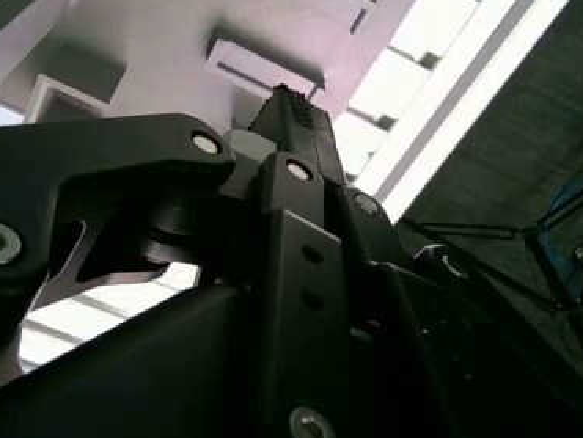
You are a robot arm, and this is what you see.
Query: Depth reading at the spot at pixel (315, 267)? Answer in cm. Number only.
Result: 9
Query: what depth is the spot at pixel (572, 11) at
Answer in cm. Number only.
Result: 112
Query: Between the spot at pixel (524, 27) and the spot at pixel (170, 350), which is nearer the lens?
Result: spot at pixel (170, 350)
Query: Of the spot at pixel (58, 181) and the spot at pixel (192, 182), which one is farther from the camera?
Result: spot at pixel (192, 182)
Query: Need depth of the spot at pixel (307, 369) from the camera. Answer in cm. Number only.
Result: 8
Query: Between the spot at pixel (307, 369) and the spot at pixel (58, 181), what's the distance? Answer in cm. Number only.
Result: 4
